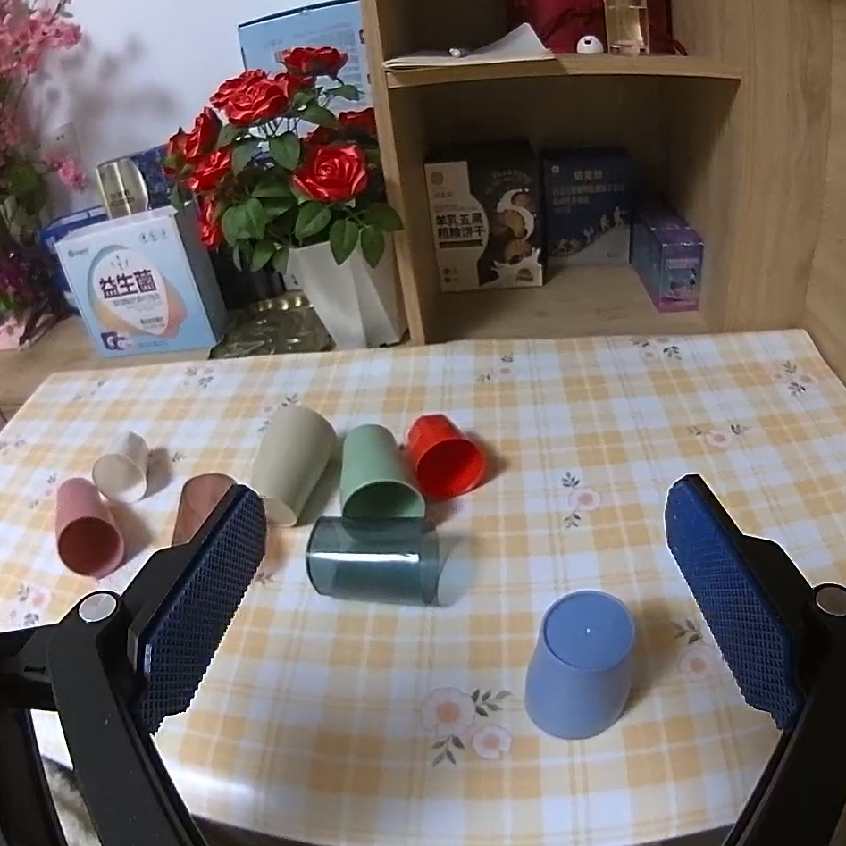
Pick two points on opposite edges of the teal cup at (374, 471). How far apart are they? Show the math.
Physical span ≈ 6.1 cm
Edges: (340, 474), (409, 470)
Span in the image = √((409 - 340)² + (474 - 470)²) = 69 px
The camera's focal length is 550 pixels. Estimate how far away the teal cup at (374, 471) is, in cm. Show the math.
Depth = focal length × physical span / span in the image = 550 × 6.1 / 69 = 48.6 cm
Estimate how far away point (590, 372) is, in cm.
66.7
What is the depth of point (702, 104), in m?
0.678
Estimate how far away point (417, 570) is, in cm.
37.8
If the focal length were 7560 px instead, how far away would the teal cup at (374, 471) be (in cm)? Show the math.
Depth = focal length × physical span / span in the image = 7560 × 6.1 / 69 = 668.3 cm
